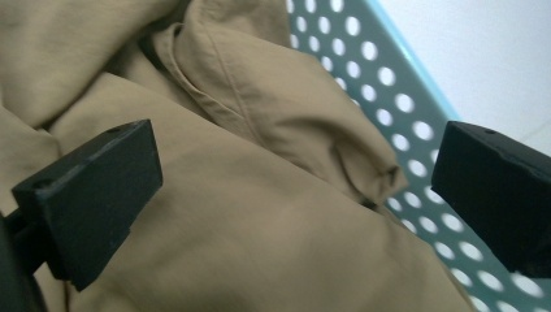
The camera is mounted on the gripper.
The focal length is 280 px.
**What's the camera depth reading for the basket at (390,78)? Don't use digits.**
thirteen centimetres

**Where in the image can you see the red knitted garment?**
can't see any red knitted garment

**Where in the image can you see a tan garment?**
(260,195)

